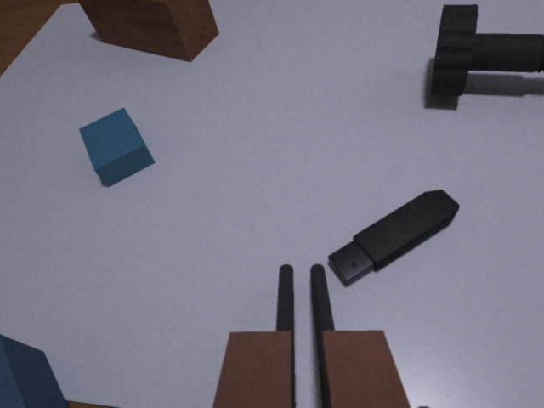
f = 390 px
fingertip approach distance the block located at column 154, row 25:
13 cm
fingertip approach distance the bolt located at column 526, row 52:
5 cm
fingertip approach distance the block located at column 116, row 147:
6 cm
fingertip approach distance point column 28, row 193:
6 cm
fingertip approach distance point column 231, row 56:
13 cm
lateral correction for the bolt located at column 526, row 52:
right
